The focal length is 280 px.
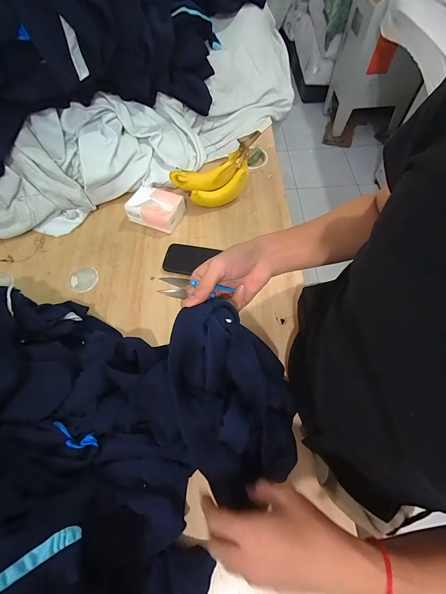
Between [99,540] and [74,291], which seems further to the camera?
[74,291]

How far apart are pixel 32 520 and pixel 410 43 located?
196.9 cm

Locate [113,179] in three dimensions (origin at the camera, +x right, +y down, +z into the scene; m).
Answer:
(-0.279, -0.299, 0.704)

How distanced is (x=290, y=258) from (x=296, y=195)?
1.675 m

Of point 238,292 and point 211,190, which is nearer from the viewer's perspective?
point 238,292

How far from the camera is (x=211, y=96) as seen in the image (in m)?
0.856

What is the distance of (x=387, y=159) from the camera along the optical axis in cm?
32.9

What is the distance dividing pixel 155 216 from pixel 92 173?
190mm

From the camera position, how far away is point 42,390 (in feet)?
1.447

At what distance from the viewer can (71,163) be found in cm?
68.2

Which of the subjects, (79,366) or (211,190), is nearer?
(79,366)

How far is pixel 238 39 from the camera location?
886 mm

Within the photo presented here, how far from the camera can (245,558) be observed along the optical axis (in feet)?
0.937

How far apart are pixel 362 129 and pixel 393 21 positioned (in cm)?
76.4

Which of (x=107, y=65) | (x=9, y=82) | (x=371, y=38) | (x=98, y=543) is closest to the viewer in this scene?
(x=98, y=543)

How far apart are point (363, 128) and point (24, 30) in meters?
2.206

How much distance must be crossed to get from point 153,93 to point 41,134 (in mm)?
308

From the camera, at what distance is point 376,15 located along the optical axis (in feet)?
4.914

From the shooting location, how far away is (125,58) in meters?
0.618

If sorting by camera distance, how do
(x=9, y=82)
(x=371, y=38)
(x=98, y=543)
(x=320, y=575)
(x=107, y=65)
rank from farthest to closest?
(x=371, y=38)
(x=107, y=65)
(x=9, y=82)
(x=98, y=543)
(x=320, y=575)

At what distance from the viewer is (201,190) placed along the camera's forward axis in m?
0.690

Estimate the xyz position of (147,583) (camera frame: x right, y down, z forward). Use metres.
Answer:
(-0.096, 0.367, 0.352)

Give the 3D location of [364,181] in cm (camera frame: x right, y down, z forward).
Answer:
(99.1, -80.9, 193.1)
